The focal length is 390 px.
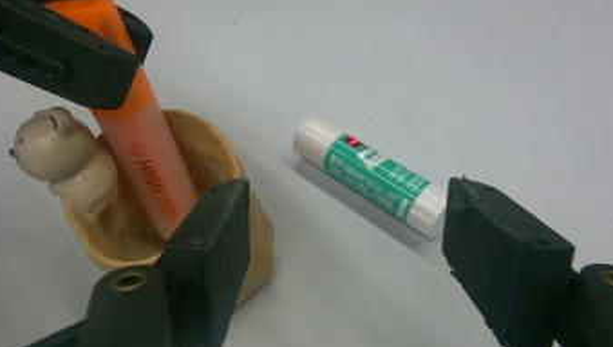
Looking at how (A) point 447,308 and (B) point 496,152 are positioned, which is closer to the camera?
(A) point 447,308

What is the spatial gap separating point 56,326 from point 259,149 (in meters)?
0.15

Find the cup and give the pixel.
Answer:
[257, 228]

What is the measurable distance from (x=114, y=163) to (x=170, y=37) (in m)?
0.23

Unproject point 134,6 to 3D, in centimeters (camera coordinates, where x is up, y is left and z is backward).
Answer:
(17.0, 17.4, -40.4)

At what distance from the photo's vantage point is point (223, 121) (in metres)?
0.28

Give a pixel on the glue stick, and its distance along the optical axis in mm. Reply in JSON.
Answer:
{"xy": [369, 178], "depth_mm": 206}

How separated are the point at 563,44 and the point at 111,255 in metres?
0.32

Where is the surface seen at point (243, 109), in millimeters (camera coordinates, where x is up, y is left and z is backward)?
(46, 45, -285)

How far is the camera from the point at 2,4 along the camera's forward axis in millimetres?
113

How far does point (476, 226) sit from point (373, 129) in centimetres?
18.1

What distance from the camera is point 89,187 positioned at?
0.15 meters

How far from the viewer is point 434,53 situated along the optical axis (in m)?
0.30

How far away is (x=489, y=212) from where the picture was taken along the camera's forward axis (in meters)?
0.08

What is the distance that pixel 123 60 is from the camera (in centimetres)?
12.6

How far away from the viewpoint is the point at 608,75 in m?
0.26

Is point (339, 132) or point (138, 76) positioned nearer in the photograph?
point (138, 76)

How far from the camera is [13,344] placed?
197 millimetres

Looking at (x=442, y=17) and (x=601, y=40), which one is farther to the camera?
(x=442, y=17)
